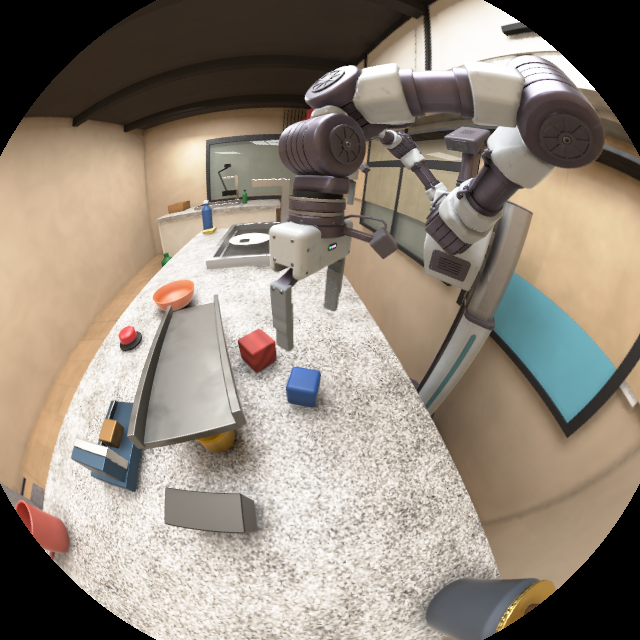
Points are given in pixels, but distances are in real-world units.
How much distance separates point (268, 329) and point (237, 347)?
9.7 centimetres

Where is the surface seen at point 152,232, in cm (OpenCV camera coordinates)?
(-325.8, -170.2, 308.6)

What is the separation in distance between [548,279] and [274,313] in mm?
897

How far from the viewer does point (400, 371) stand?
0.460 metres

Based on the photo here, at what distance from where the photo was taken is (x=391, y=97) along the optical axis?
115 mm

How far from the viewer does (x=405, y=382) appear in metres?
0.434

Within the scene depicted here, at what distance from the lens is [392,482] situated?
263 millimetres

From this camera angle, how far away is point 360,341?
1.754 feet

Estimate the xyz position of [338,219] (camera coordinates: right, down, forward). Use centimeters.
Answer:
(1.9, -10.5, 20.8)

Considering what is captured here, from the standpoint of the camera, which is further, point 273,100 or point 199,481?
point 273,100

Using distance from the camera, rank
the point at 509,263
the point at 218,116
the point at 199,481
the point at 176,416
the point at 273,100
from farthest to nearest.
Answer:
the point at 218,116 → the point at 273,100 → the point at 509,263 → the point at 199,481 → the point at 176,416

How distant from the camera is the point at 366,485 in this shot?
0.857ft

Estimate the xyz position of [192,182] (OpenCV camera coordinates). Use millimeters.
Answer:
(-2237, -2413, 2801)

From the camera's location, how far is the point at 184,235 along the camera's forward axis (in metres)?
2.554

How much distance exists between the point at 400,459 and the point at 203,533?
1.102 ft

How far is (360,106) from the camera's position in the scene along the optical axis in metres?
0.136

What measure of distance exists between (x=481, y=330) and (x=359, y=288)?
186.5 centimetres

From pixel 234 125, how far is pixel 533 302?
429.4 cm

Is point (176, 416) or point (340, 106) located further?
point (176, 416)

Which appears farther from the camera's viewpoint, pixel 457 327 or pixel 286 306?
pixel 457 327

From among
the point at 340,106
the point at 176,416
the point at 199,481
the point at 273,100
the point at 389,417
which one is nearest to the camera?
the point at 340,106

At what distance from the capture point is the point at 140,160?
2.099 m

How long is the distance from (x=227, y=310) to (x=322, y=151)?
542mm
